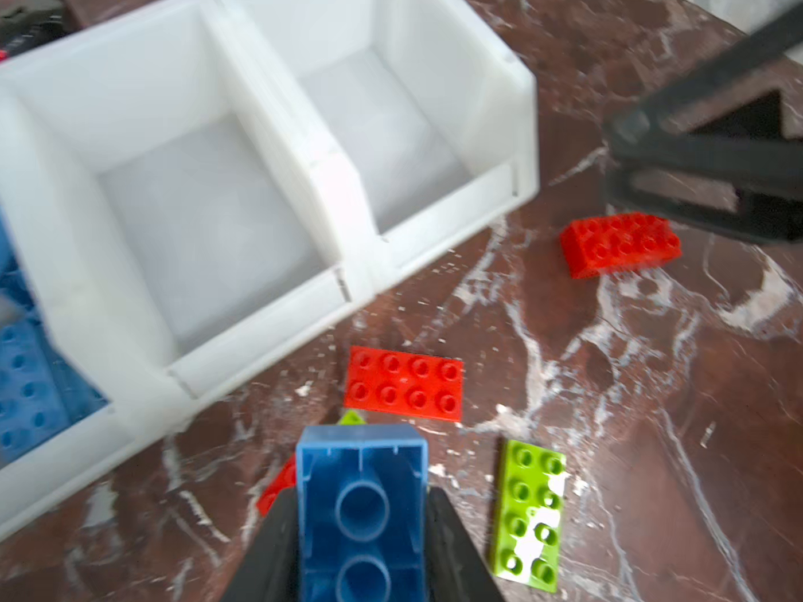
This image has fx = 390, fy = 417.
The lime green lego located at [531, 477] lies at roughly 8.2 inches from the camera.
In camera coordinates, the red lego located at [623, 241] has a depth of 9.4 inches.
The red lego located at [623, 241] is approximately 1.3 inches in width.
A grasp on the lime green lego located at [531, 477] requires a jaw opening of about 1.4 inches.
